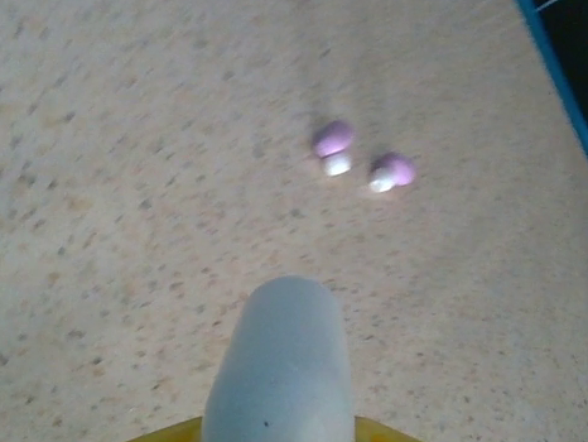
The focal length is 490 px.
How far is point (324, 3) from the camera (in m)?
0.275
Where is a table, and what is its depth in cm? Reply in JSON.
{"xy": [54, 240], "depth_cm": 15.7}
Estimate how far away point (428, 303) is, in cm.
26.7
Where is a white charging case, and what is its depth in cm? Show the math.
Position in the image: (278, 399)
Edge pixels: (202, 423), (353, 423)
Apparent size = 353 - 202 = 151 px
Actual size ≈ 2.1 cm
Distance = focal length · actual size / apparent size = 490 · 2.1 / 151 = 6.8 cm
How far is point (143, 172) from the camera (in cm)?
18.1
